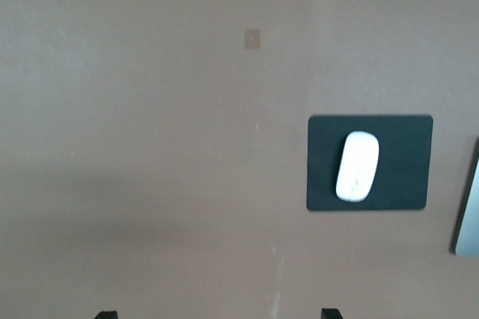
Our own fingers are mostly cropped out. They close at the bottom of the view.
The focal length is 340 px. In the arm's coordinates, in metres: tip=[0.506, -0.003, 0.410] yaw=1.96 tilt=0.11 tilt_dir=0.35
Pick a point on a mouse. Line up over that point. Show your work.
Mouse: pixel (357, 166)
Spot straight below the gripper: (237, 174)
Error right in the picture ≈ 0.195 m
Error up in the picture ≈ 0.012 m
Picture right, in the arm's axes = (cos(yaw), sin(yaw)) = (cos(1.96), sin(1.96)) = (-0.379, 0.925)
Picture up, in the arm's axes = (-sin(yaw), cos(yaw)) = (-0.925, -0.379)
Move = error right × picture right + error up × picture up = 0.195 × (-0.379, 0.925) + 0.012 × (-0.925, -0.379) = (-0.085, 0.176) m
Goal = tip + move = (0.506, -0.003) + (-0.085, 0.176) = (0.421, 0.173) m
Distance to move = √((-0.085)² + 0.176²) = 0.195 m
Lined up to begin with (within 0.02 m)? 0.195 ≥ 0.02, so no
